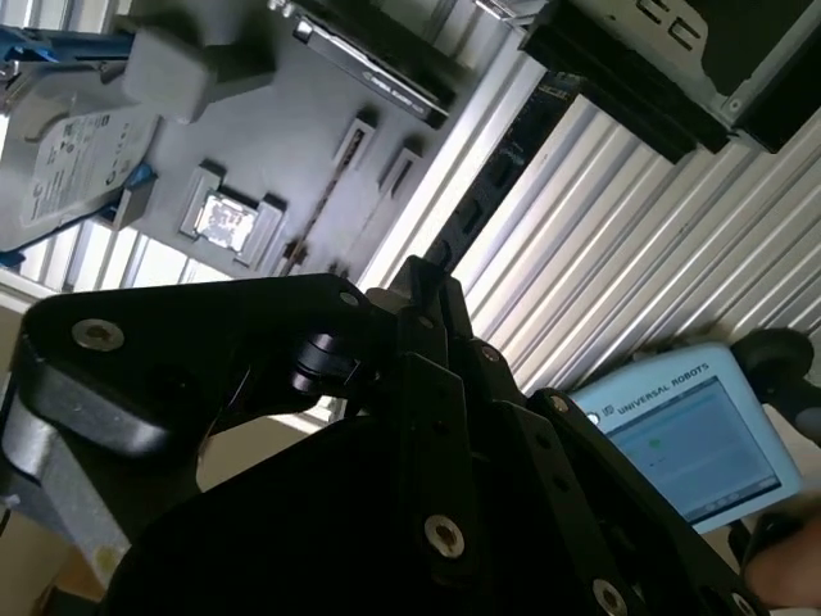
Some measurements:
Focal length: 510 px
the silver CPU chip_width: 1.4 inches.
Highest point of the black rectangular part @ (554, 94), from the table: 8.5 inches.
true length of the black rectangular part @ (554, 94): 2.5 inches.
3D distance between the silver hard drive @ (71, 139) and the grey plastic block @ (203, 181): 4.1 inches.
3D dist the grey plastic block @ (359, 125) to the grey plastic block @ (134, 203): 6.3 inches.
